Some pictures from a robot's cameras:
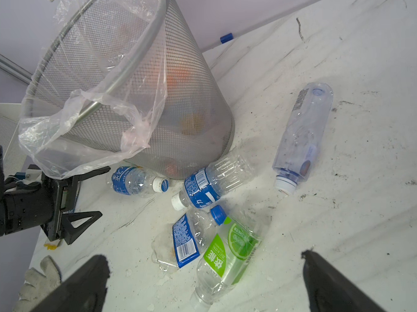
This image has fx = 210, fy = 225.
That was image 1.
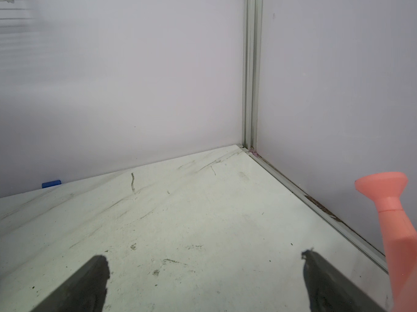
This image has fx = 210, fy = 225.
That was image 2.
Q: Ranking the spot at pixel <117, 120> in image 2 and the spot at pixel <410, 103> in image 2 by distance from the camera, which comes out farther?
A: spot at pixel <117, 120> in image 2
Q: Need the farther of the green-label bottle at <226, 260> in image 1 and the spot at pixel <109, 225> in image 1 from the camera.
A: spot at pixel <109, 225> in image 1
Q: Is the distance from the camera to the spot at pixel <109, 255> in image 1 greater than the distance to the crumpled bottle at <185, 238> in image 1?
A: yep
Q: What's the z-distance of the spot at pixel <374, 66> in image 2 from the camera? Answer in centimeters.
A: 28.1
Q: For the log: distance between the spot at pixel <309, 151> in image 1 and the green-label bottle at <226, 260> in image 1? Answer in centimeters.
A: 20.2
